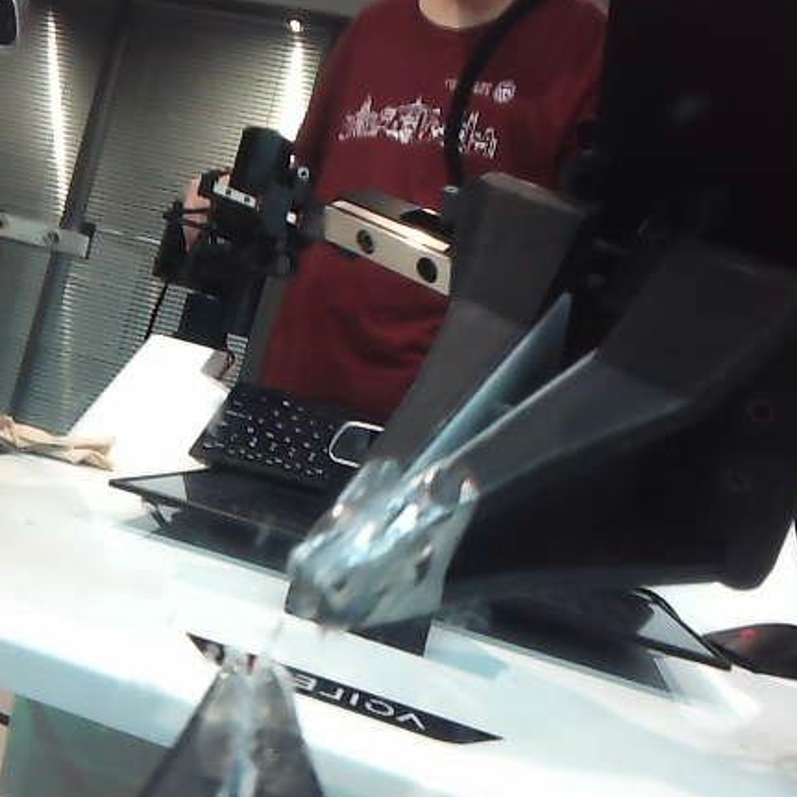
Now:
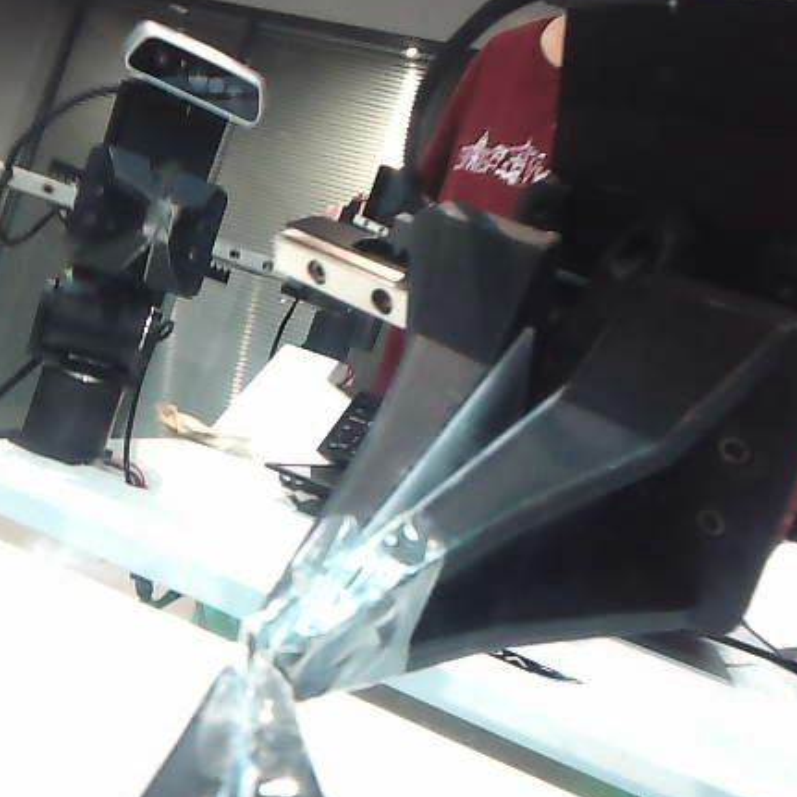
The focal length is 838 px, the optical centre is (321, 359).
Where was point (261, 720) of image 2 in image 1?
on the gripper
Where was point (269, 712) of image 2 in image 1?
on the gripper
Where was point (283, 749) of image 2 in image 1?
on the gripper
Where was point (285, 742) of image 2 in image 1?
on the gripper
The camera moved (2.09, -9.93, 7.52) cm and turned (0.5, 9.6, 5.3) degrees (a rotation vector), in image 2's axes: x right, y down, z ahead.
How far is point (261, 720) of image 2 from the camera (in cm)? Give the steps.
Match in image 1: it moves with the camera, so can't triangulate
Depth by eye ~ 8.6 cm
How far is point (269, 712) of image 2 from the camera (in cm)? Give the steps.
Match in image 1: it moves with the camera, so can't triangulate
Depth by eye ~ 8.8 cm
